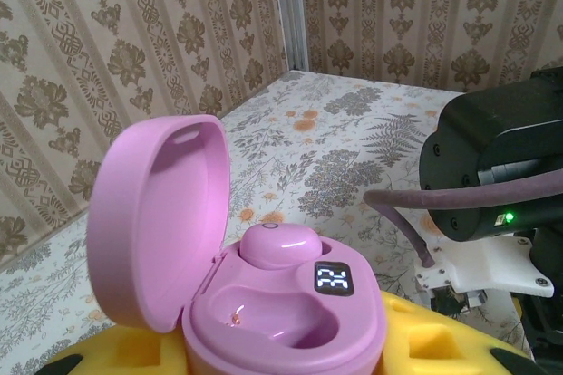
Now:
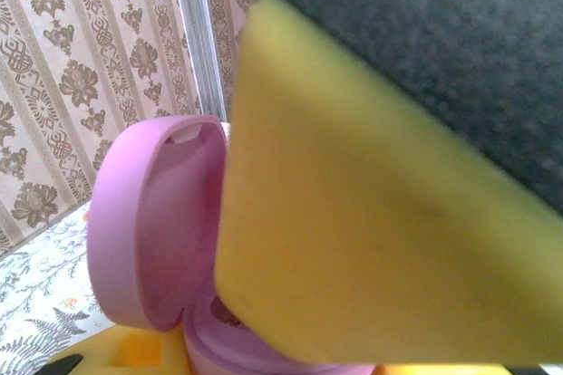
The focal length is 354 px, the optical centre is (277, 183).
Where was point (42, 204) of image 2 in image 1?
hidden
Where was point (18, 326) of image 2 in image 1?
hidden
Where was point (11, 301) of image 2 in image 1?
hidden
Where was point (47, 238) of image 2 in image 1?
hidden
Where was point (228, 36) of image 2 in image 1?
out of view
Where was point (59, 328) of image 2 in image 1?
hidden
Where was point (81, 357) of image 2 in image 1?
on the gripper
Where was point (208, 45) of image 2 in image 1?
out of view
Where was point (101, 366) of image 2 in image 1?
on the gripper
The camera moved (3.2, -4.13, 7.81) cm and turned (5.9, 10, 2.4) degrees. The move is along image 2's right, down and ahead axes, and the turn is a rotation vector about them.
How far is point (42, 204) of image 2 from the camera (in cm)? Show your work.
Same point in image 1: hidden, so can't triangulate
Estimated depth ~ 53.4 cm
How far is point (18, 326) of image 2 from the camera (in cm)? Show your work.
Same point in image 1: hidden, so can't triangulate
Estimated depth ~ 37.3 cm
